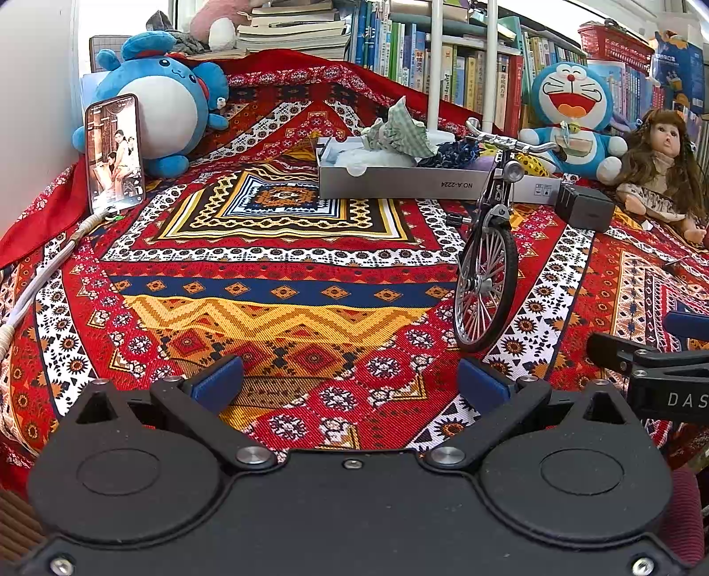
(1) What's the range from the camera to the spot at (385, 114) in mm? Return JSON.
Solution: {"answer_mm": 552}
(2) Depth check: is the spot at (364, 221) in front of the spot at (397, 50) from the camera's point of view? Return JSON.
Solution: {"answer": true}
(3) How far is the spot at (216, 218) beyond the spot at (281, 405) as seen from the camera in mm? Return JSON.
Solution: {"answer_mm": 163}
